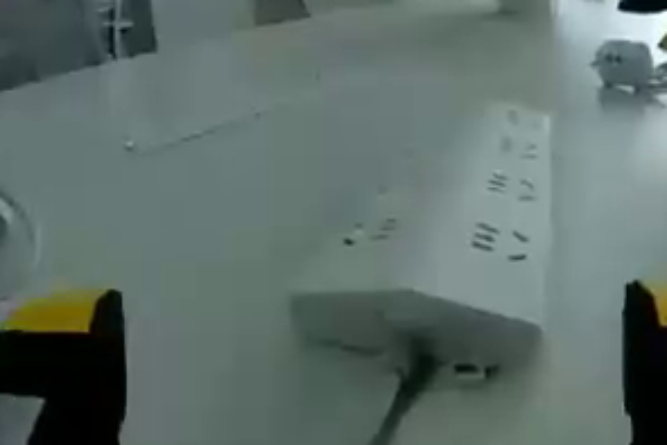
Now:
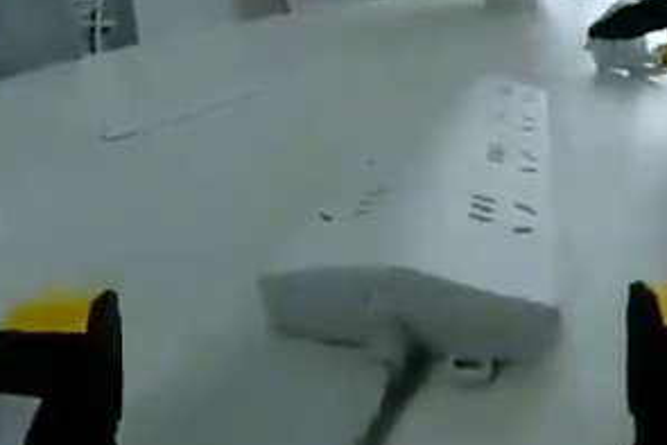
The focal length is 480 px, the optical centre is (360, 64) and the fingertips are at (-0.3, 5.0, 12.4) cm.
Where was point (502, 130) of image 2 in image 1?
[507, 156]
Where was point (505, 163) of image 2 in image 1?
[507, 189]
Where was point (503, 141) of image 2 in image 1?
[506, 166]
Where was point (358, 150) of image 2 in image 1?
[374, 168]
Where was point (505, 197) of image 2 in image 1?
[505, 222]
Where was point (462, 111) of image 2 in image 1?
[472, 128]
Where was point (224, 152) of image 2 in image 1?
[249, 169]
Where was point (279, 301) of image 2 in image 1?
[303, 315]
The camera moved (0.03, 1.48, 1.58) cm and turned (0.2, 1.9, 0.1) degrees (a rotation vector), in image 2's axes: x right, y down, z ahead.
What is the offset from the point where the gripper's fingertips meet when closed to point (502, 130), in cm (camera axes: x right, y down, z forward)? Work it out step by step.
Match in image 1: (507, 156)
Lens distortion: small
Without the rotation = (507, 156) rotated by (-0.2, -1.9, -0.1) degrees = (490, 157)
Disparity in y = 157 − 130 = 27 px
Pixels from centre = 157 − 64 = 93 px
Depth = (focal length × move down − pixels from centre × move ahead) / disparity = (480 × 1.48 − 93 × 1.58) / 27 = (710.4 − 146.94) / 27 = 563.46 / 27 = 20.9 cm
Right of the camera ≈ 6.5 cm
Down from the camera ≈ 3.0 cm
From the fingertips = (right, down, depth) − fingertips = (6.5, 3.0, 20.9) − (-0.3, 5.0, 12.4) = (6.8, -2.0, 8.5) cm
If I closed now, would that point be between the fingertips? no
